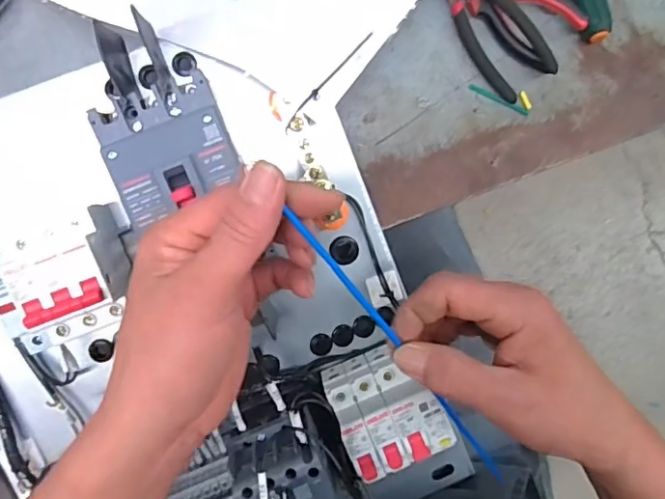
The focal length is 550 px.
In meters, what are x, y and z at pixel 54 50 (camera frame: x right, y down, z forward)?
(-0.228, -0.164, 0.444)

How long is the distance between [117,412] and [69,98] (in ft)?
0.848

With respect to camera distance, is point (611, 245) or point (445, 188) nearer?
point (445, 188)

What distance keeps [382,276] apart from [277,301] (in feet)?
0.271

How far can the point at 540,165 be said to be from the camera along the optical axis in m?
0.435

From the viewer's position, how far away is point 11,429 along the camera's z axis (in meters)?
0.408

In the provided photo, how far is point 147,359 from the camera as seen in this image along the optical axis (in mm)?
241

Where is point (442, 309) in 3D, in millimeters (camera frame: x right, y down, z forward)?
(61, 32, 304)

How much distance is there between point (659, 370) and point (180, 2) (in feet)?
3.532

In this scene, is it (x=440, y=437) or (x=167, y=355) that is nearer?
(x=167, y=355)

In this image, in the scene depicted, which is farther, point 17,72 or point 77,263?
point 17,72

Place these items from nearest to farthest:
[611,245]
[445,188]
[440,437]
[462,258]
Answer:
1. [440,437]
2. [445,188]
3. [462,258]
4. [611,245]

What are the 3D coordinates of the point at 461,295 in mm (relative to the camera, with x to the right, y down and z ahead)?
(71, 25, 300)

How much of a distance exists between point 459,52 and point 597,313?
785 millimetres

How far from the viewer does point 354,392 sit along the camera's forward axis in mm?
391

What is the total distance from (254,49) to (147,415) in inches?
10.02

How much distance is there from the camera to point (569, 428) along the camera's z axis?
289mm

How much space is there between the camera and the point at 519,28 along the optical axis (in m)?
0.425

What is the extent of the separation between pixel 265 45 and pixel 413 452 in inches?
11.72

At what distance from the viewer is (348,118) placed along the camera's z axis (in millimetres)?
438

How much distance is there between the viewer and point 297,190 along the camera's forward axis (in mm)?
260

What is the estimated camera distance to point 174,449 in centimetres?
26.0

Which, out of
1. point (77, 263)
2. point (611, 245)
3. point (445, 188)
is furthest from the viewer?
point (611, 245)
